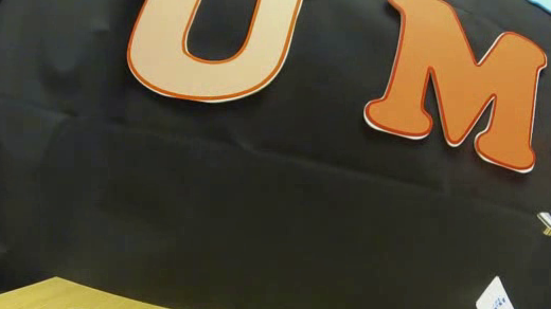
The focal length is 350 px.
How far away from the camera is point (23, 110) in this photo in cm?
49.1

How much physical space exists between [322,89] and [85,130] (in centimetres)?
40.6

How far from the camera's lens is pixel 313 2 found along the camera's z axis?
54.1cm

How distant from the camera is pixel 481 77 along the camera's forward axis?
0.52 m

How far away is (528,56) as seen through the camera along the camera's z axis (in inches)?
20.35

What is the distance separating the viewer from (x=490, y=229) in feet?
1.70

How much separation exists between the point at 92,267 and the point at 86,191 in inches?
6.19

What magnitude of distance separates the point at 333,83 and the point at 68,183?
0.48 m

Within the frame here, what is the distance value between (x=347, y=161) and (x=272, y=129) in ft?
0.42

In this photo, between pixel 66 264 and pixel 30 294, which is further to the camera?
pixel 66 264

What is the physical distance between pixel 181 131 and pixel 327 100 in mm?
233

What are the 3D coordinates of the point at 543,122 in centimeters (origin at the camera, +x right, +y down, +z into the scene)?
(52.4, -9.7, 51.8)

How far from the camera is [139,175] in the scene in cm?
51.6

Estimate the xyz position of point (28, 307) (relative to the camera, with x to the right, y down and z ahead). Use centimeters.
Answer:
(-38.8, 24.9, 37.0)

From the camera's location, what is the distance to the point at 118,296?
515 mm

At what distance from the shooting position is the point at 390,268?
1.718ft

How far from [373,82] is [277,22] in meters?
0.19

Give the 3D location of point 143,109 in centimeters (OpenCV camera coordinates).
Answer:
(-21.5, -8.9, 52.5)

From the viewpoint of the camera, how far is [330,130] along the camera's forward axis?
0.52 metres
